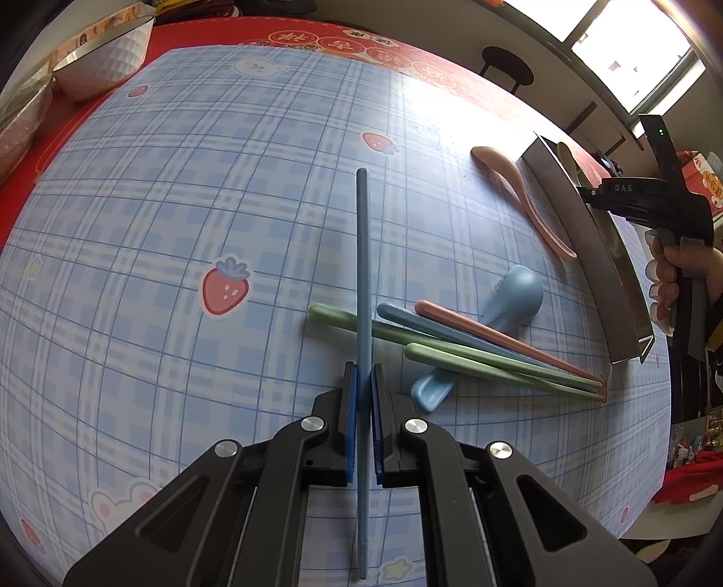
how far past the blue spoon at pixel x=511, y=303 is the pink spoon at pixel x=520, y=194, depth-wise around 5.9 centimeters
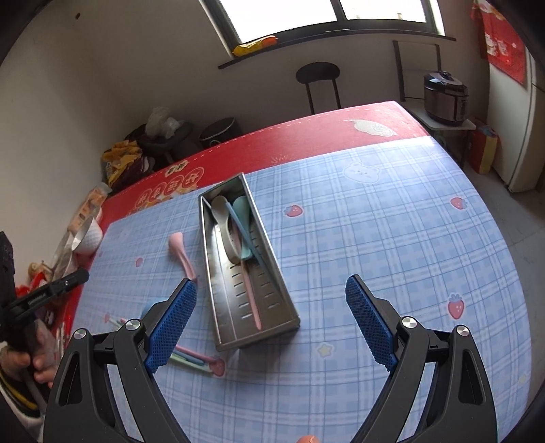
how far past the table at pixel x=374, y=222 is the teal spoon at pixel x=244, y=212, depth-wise around 8.3 centimeters
